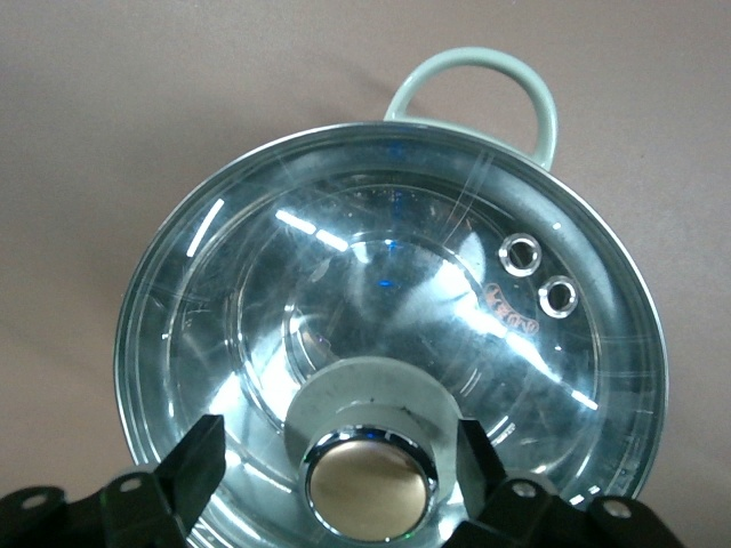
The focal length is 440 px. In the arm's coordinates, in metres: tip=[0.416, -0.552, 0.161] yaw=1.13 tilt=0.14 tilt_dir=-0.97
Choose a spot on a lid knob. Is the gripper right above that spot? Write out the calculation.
Lid knob: at (368, 480)
Spot straight below the gripper: (341, 446)
Offset right in the image ≈ 0.013 m
Offset up in the image ≈ 0.007 m (as if seen from straight overhead; perspective puts the point's pixel below the landing spot)
Image right, in the arm's axes = (cos(yaw), sin(yaw)) = (cos(1.13), sin(1.13)) = (0.427, 0.904)
Image up, in the arm's axes = (-sin(yaw), cos(yaw)) = (-0.904, 0.427)
Move = offset right × image right + offset up × image up = 0.013 × (0.427, 0.904) + 0.007 × (-0.904, 0.427) = (-0.001, 0.015) m
Target = tip + move = (0.416, -0.552) + (-0.001, 0.015) = (0.415, -0.537) m
Distance to move = √((-0.001)² + 0.015²) = 0.015 m
Lined up (within 0.02 m)? 0.015 < 0.02, so yes
